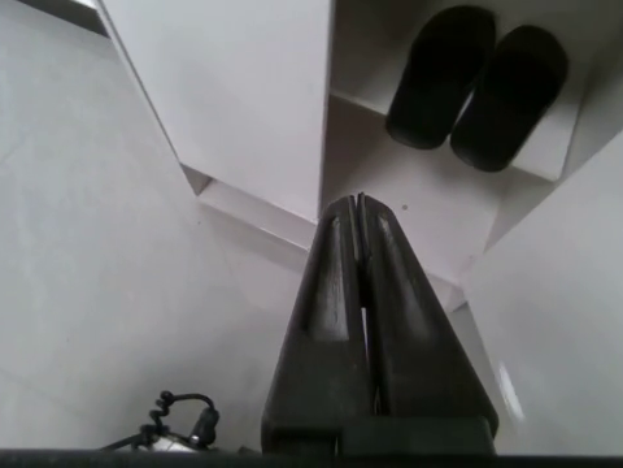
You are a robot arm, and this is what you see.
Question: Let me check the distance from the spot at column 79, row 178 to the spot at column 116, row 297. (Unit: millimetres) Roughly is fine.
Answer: About 276 millimetres

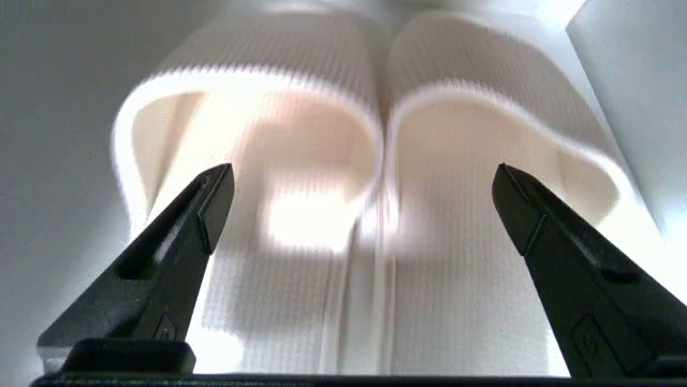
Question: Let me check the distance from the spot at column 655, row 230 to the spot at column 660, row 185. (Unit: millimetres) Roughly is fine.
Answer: About 29 millimetres

